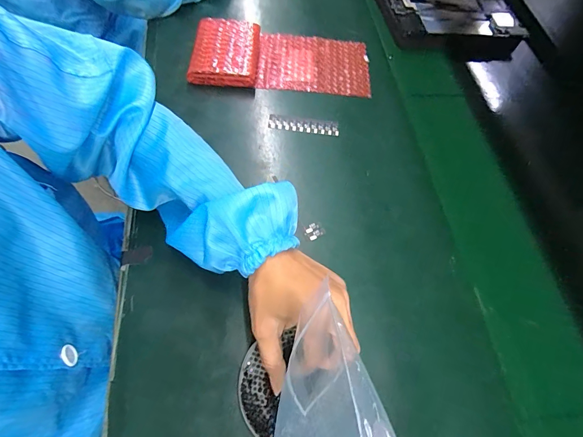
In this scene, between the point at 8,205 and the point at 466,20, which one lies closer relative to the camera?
the point at 8,205

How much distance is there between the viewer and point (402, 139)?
45.2 centimetres

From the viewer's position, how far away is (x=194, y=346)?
0.330 metres

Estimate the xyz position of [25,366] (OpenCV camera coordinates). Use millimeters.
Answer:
(-203, 113, 250)

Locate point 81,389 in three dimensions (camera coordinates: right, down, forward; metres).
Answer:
(-0.206, 0.167, 0.320)

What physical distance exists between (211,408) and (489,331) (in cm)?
30.2

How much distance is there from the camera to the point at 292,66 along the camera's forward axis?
49.7 centimetres

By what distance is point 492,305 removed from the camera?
36.6 cm

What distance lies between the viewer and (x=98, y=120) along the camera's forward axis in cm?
28.4

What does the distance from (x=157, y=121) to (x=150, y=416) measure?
27.1cm

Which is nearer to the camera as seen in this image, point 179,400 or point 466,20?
point 179,400

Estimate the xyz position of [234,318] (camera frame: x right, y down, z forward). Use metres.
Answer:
(-0.059, 0.104, 0.339)

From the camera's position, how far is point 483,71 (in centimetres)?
58.5

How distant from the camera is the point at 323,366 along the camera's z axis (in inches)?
10.88

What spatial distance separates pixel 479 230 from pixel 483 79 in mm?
362

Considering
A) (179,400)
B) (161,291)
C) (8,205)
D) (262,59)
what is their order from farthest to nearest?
(262,59) > (161,291) > (179,400) > (8,205)

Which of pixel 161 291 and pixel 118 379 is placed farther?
pixel 161 291

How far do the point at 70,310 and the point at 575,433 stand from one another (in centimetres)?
50.5

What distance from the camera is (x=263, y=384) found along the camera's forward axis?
1.029 feet

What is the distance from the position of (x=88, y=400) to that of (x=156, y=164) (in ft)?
0.806

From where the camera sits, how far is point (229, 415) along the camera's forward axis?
1.012 feet

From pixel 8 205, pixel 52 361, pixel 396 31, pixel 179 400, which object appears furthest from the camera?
pixel 396 31

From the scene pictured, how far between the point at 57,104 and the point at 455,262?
0.408 metres
